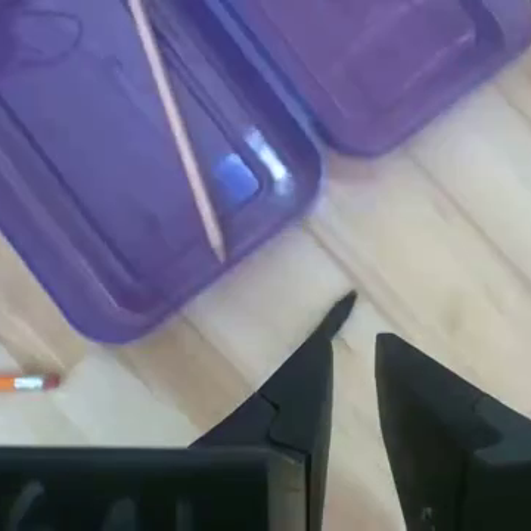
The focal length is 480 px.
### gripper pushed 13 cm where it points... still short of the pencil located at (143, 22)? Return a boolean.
true

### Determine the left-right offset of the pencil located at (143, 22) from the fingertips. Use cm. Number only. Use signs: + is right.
-9.6

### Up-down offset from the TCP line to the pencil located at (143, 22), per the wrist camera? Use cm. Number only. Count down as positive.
-8.9

